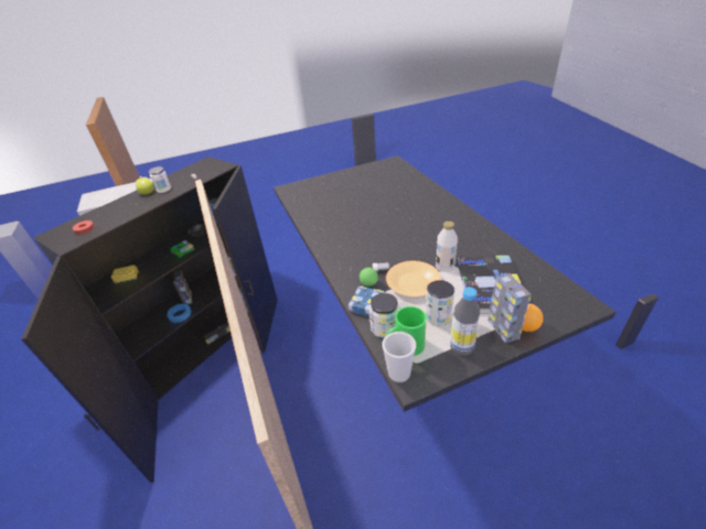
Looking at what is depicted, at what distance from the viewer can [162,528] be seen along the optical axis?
62.50 inches

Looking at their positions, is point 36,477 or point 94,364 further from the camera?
point 36,477

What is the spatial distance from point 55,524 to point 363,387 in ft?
4.66

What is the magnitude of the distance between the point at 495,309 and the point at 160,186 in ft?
5.10

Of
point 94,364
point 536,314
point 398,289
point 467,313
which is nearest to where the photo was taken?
point 467,313

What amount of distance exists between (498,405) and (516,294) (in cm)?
118.5

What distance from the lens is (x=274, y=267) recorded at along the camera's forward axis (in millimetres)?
2892

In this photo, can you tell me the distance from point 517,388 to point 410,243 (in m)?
1.08

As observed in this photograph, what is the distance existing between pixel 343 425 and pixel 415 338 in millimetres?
1101

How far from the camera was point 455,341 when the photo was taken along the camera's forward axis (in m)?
0.98

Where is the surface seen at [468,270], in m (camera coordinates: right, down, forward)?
(0.358, 0.019, 1.221)

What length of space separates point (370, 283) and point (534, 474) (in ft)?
3.81

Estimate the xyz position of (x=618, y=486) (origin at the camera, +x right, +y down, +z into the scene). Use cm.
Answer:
(106.5, 89.2, 157.6)

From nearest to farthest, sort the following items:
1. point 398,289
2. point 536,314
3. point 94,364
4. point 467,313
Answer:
point 467,313 < point 536,314 < point 398,289 < point 94,364

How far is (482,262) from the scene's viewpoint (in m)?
1.25

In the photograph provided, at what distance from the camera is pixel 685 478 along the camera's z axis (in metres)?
1.58

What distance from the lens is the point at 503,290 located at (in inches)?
37.84

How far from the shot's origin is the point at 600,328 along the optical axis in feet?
7.24

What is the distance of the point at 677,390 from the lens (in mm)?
1879

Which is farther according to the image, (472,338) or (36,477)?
(36,477)

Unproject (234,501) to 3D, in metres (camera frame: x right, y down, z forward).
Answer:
(-0.497, 0.995, 1.645)

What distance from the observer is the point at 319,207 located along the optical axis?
1641mm

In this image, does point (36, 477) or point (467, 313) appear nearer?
point (467, 313)
